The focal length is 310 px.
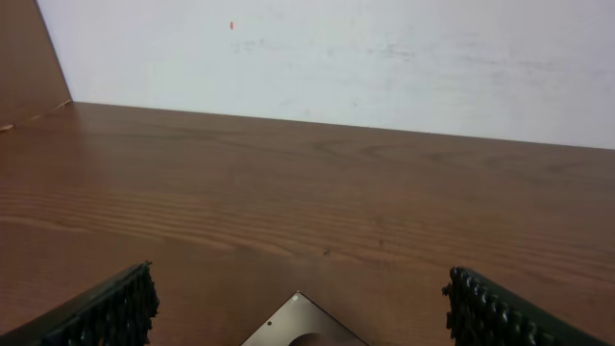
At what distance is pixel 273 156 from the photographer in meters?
0.49

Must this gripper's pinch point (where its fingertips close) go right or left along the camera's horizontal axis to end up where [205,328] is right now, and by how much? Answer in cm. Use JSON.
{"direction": "left", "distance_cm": 8.3}

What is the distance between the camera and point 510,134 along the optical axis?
59.9 cm

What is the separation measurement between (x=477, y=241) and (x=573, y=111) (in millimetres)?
410

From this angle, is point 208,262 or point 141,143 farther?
point 141,143

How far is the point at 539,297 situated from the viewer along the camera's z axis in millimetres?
293

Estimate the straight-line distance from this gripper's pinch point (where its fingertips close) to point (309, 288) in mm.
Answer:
205

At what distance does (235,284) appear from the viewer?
28.7cm

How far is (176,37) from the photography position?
555 mm

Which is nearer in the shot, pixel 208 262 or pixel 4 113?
pixel 208 262

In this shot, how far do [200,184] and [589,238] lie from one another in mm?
487

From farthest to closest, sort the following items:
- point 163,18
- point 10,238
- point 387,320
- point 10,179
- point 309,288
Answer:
point 163,18 > point 10,179 > point 10,238 > point 309,288 > point 387,320

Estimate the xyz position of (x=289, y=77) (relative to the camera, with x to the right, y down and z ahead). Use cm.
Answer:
(-3.8, -17.7, 57.5)

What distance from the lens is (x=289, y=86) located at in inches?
23.02

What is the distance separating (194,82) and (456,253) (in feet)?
1.73

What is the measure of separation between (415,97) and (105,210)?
1.700 feet

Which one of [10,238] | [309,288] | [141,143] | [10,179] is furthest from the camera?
[141,143]

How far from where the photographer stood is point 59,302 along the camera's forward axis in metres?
0.26

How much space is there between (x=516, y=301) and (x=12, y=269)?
39.1 centimetres

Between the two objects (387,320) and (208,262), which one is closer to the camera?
(387,320)

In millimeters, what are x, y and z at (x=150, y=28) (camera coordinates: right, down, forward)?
(-284, -258, 550)

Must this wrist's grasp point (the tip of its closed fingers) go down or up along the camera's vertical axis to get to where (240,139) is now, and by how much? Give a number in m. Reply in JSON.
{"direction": "up", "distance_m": 0.092}

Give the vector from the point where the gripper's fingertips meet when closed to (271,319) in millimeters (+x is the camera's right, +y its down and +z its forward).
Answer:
(-31, 88, 163)

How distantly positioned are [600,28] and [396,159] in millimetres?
386

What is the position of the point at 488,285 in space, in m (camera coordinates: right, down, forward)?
(0.047, 0.030, 0.082)

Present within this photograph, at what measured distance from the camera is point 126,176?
42.3 cm

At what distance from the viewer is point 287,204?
15.45 inches
